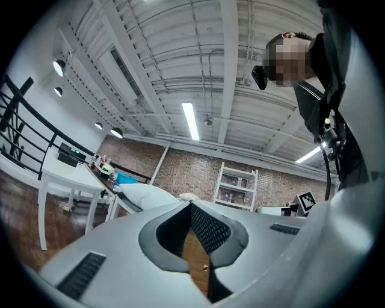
Query: Work out how far the point at column 257, row 121 is from the camera's viewpoint.
Result: 201 centimetres
Query: Straight-line distance, the point at column 244, row 168 to the point at column 150, row 77?
Result: 387 centimetres
Query: Need depth of the point at column 111, row 114 from the camera.
Result: 371 centimetres
